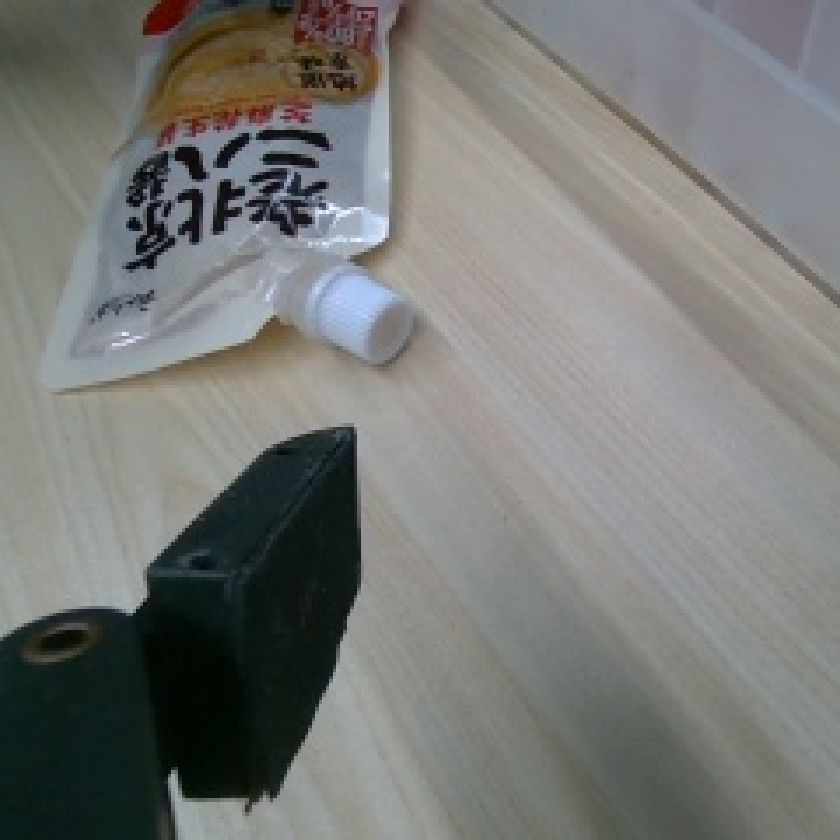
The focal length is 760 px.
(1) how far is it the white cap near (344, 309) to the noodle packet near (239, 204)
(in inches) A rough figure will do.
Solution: About 2 inches, straight-line.
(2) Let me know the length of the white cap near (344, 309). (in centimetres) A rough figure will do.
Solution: I'd say 3 centimetres.
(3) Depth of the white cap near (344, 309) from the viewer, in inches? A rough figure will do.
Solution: That's 7 inches.
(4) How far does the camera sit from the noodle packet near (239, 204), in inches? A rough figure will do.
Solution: I'd estimate 8 inches.
